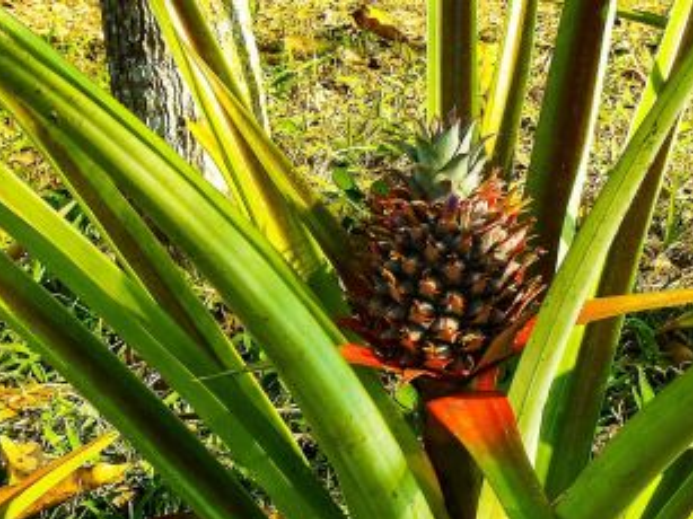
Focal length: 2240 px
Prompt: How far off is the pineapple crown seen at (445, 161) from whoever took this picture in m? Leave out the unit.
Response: 1.43

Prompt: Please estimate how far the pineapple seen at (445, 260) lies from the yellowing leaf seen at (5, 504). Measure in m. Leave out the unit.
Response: 0.47

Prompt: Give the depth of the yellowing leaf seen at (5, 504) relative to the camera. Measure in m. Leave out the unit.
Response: 1.71

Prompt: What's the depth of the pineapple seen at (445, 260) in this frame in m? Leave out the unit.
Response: 1.41

